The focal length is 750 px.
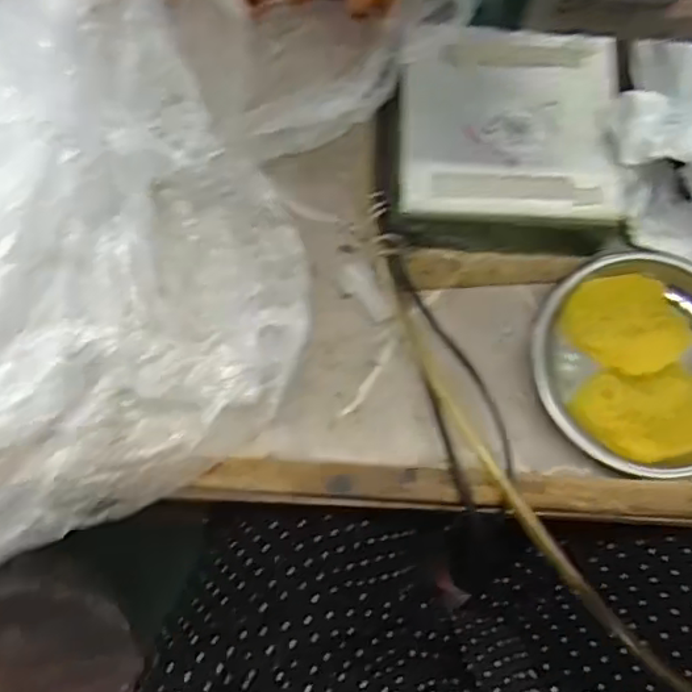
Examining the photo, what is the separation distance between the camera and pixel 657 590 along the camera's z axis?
0.494 meters

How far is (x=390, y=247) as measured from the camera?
0.445 m

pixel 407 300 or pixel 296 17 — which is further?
pixel 296 17

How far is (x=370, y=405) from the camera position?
43.2cm

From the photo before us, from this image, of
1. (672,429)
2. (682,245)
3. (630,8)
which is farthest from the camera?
(682,245)

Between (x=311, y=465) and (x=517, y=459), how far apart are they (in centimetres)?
12.3

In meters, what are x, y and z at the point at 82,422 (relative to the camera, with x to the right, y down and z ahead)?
(-0.132, 0.039, 0.373)

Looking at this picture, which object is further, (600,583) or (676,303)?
(600,583)

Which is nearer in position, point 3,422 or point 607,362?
point 3,422

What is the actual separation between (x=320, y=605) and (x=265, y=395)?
15.4 centimetres

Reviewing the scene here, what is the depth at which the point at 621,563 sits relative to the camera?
515mm

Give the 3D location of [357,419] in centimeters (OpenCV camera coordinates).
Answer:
(0.6, 4.2, 42.9)

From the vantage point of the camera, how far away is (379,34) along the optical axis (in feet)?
1.527

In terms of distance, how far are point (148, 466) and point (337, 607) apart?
0.175m

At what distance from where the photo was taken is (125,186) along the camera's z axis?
415 millimetres

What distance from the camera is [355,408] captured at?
1.421ft

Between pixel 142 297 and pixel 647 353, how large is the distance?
11.50 inches

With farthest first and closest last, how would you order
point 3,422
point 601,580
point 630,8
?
point 601,580
point 3,422
point 630,8

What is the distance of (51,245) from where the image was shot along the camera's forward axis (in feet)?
1.317

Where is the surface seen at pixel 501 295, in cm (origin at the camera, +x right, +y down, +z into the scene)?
(9.3, -3.0, 44.8)

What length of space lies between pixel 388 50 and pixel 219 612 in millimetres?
367

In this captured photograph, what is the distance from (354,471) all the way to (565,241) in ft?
0.600

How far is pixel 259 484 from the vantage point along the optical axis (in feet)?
1.307
